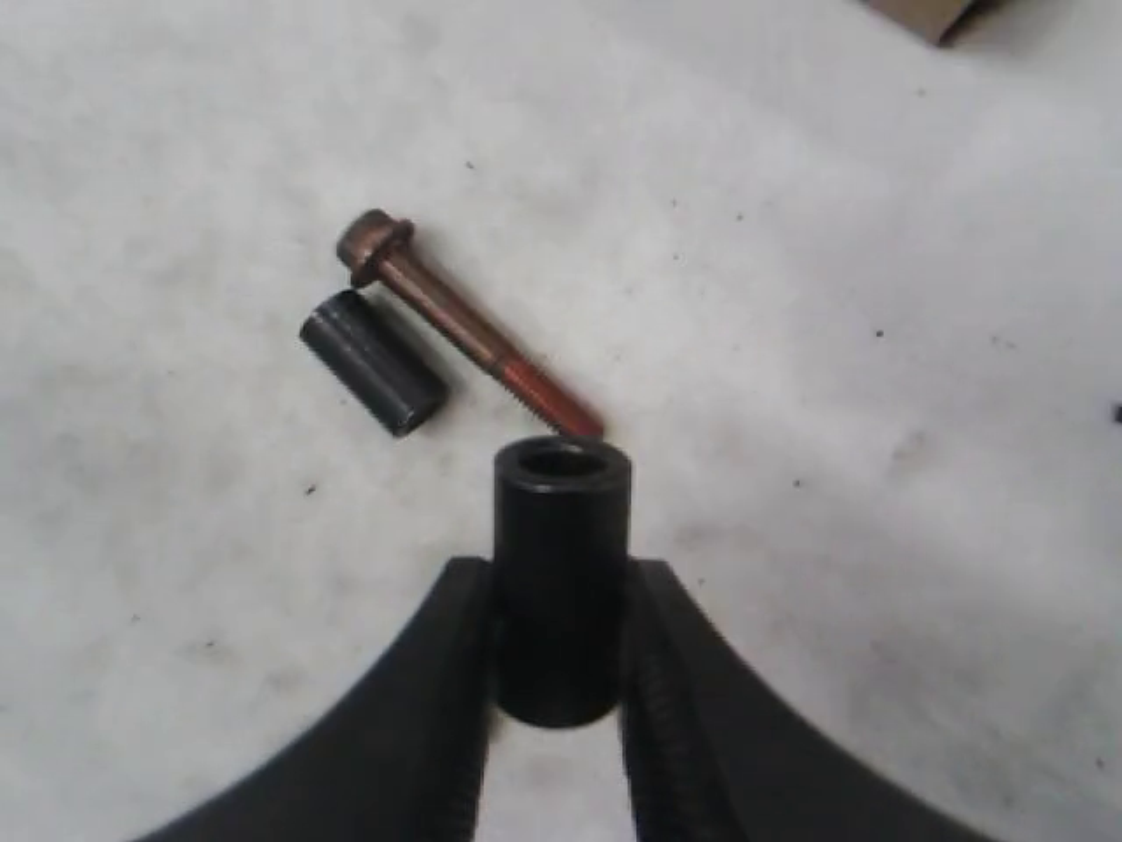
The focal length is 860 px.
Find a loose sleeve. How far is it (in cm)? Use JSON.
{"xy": [372, 363], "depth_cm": 18.7}
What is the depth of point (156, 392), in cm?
21.1
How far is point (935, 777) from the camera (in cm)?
18.7
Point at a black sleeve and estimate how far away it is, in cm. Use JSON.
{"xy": [561, 562], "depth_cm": 10.5}
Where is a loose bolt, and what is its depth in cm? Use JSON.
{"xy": [465, 342], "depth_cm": 18.7}
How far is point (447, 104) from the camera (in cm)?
19.0
